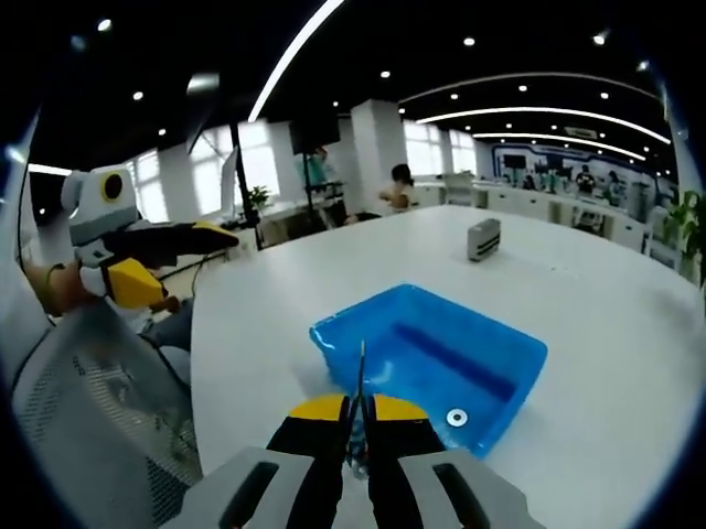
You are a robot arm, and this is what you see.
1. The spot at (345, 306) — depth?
It's roughly 32.7 cm from the lens.
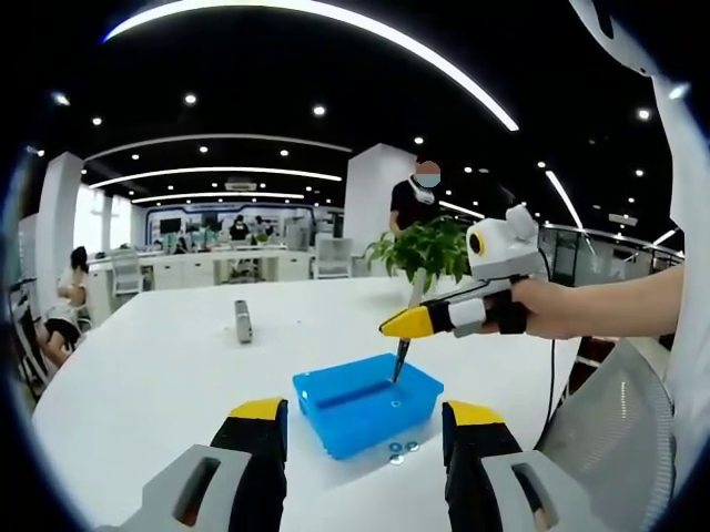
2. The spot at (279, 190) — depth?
It's roughly 476.9 cm from the lens.
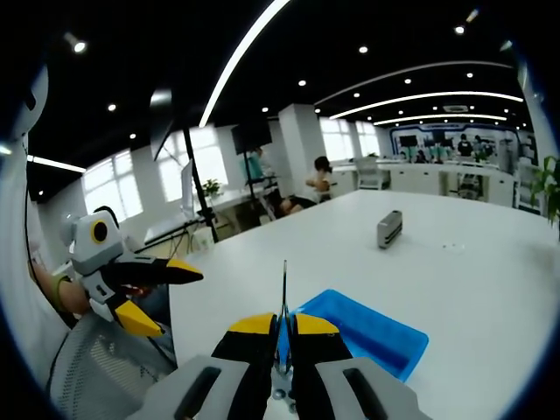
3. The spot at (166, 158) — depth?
It's roughly 351.6 cm from the lens.
